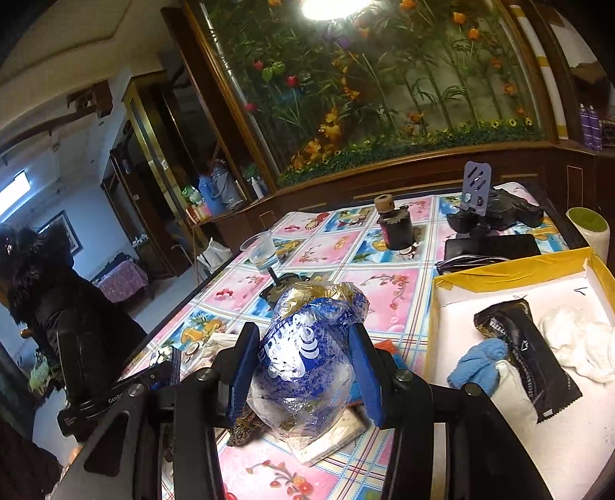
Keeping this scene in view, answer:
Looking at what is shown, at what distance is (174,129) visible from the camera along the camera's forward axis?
6.612ft

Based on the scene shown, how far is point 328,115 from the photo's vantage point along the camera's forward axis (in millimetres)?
1240

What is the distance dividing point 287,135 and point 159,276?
350.3 cm

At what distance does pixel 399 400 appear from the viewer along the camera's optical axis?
64 millimetres

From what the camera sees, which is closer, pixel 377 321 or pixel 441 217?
pixel 377 321

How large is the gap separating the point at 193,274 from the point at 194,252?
873 mm

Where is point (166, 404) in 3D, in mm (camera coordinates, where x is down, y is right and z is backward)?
(50, -47, -57)

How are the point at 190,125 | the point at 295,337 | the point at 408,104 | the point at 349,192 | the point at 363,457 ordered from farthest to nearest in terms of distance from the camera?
the point at 190,125 > the point at 349,192 > the point at 408,104 > the point at 363,457 > the point at 295,337

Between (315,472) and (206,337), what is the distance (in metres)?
0.318

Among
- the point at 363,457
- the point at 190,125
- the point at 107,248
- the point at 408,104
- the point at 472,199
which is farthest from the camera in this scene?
the point at 107,248

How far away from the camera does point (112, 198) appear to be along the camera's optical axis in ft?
11.233

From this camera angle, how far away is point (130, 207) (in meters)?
3.471

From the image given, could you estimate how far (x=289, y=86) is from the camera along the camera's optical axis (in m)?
1.229

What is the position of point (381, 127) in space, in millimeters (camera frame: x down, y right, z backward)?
(-681, 407, -1171)

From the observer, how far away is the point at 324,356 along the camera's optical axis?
98mm

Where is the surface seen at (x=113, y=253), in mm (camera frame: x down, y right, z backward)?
(-5, -3688, -3502)

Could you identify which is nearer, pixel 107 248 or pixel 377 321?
pixel 377 321

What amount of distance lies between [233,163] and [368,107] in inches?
41.47

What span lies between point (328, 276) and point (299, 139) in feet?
4.145

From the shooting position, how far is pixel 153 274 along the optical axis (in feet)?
11.985

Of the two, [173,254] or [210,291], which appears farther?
[173,254]

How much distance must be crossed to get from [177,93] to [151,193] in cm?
189.6

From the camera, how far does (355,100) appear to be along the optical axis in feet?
3.691
